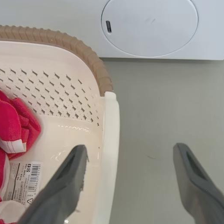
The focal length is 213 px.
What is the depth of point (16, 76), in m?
0.240
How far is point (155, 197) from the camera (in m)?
0.284
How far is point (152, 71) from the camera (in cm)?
35.6
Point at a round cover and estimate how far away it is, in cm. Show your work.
Position in the image: (149, 20)
Edge pixels: (101, 20), (198, 20)
Size in pixels = 198 - 101 = 97 px
Actual size ≈ 12.4 cm
Depth = focal length · actual size / size in pixels = 213 · 12.4 / 97 = 27.2 cm
